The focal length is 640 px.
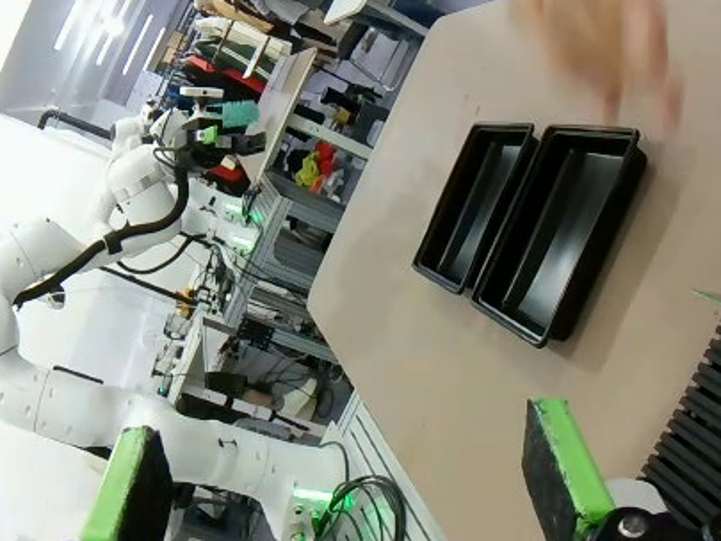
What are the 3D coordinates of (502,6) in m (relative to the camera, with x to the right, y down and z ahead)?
(0.207, -0.386, 0.870)

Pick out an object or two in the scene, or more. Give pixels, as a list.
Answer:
- trays [561, 253]

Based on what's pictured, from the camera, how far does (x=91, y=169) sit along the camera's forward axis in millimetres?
3905

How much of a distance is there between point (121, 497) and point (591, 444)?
1.317 feet

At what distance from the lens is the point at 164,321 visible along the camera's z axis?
2.83 metres

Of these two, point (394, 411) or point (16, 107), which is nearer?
point (394, 411)

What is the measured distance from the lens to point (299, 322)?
3.14m

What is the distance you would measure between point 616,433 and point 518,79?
1.578 feet

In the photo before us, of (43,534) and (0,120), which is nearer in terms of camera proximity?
(43,534)

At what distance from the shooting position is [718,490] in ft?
0.99

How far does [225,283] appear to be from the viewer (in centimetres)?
284.2

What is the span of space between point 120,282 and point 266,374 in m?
0.96

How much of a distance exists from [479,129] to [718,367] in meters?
0.46

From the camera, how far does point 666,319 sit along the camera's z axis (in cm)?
41.4

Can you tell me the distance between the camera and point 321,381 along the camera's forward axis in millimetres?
3375

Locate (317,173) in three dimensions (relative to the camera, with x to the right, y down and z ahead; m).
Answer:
(-0.295, -0.665, 4.377)

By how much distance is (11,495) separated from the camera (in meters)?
3.00

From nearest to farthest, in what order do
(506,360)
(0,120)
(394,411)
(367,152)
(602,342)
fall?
(602,342) < (506,360) < (394,411) < (367,152) < (0,120)
